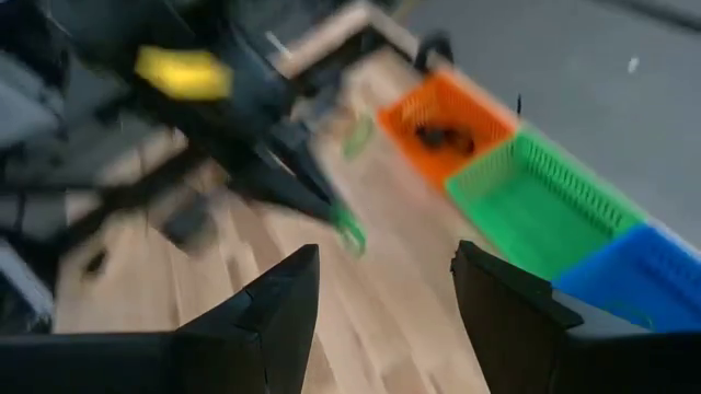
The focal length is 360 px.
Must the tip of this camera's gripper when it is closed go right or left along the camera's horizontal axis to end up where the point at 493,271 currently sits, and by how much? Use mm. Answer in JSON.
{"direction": "right", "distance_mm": 21}

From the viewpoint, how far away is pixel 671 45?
142.3cm

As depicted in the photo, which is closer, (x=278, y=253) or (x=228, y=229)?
(x=278, y=253)

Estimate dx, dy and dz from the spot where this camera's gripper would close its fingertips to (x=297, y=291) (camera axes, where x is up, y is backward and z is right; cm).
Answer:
(-0.2, 3.1, -2.4)

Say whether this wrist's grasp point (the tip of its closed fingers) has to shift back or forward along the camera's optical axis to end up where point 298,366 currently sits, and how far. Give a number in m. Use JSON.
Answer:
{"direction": "back", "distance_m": 0.027}

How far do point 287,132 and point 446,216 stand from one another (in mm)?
248

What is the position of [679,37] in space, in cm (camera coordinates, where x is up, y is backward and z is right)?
(64.9, -143.1, 129.8)

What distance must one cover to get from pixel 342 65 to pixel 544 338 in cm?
65.2

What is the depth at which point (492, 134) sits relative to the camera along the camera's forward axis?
1.437ft

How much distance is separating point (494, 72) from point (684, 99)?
70.8 cm

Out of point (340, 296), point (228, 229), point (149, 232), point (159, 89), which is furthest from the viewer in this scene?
point (149, 232)

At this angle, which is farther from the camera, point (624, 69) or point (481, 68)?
point (481, 68)

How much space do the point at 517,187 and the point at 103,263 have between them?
0.670 metres

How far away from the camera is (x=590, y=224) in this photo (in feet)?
1.204

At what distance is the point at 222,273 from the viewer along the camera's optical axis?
0.511 m

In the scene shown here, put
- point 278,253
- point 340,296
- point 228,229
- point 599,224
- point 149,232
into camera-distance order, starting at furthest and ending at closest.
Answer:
point 149,232, point 228,229, point 278,253, point 340,296, point 599,224

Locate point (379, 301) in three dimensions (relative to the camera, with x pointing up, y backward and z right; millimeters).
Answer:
(-118, -410, 26)

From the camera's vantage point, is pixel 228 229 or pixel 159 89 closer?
pixel 159 89

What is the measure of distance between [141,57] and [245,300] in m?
0.206

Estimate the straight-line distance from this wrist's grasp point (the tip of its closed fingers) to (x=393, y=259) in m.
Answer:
0.328

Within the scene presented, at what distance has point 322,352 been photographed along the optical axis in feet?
1.318

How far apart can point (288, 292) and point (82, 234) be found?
2.510ft

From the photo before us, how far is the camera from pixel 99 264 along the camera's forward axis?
2.017ft

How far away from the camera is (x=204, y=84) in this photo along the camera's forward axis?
0.221 metres

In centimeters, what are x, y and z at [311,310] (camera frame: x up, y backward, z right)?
(-2.9, -9.3, -1.2)

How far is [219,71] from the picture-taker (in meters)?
0.214

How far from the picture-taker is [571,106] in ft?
4.729
